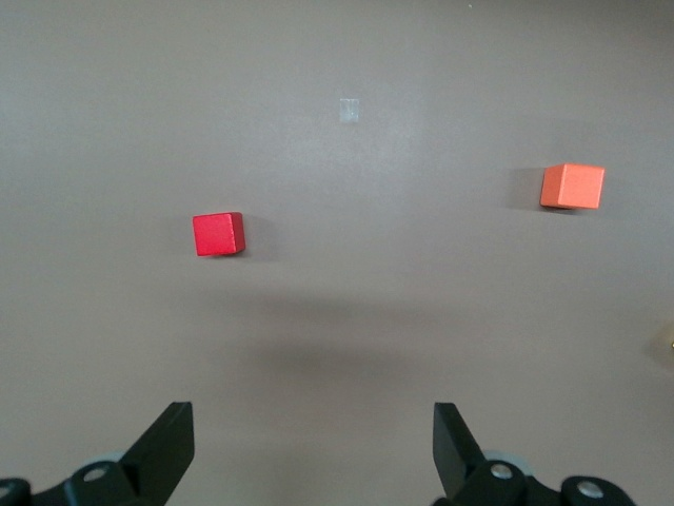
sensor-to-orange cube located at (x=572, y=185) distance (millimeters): 487
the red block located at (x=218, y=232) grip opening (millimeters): 59
